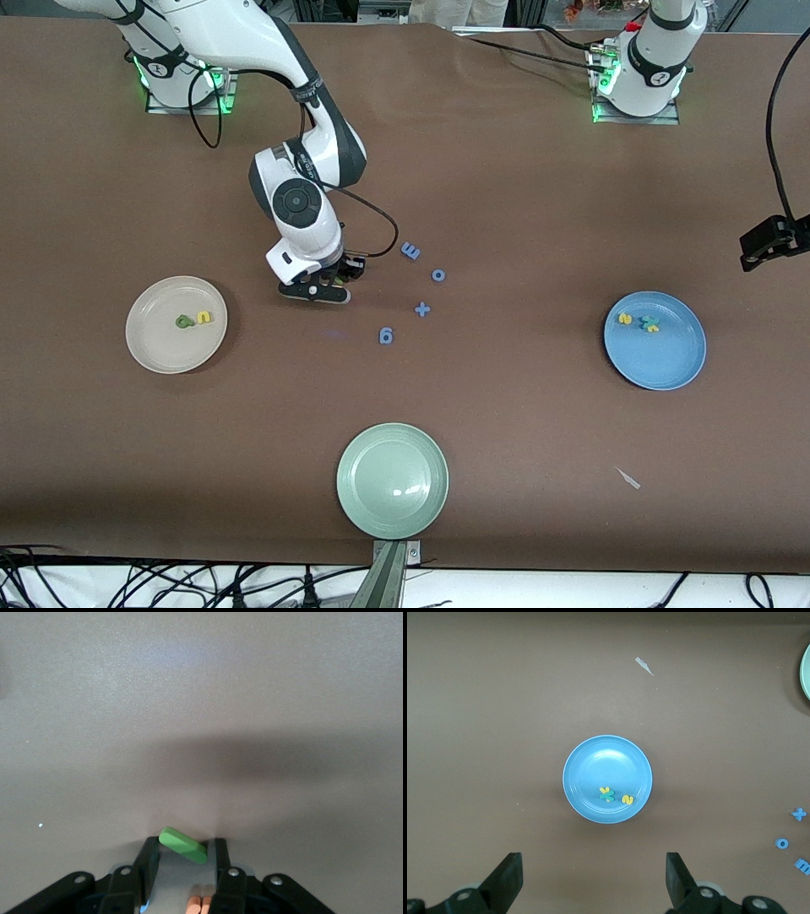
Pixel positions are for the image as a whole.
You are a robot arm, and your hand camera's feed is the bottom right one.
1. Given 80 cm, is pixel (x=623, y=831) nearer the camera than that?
yep
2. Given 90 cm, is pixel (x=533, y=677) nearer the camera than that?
yep
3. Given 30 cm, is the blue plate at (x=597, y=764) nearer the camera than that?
nope
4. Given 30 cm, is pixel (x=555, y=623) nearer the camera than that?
nope
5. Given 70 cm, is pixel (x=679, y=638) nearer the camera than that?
yep
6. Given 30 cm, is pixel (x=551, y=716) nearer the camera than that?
nope
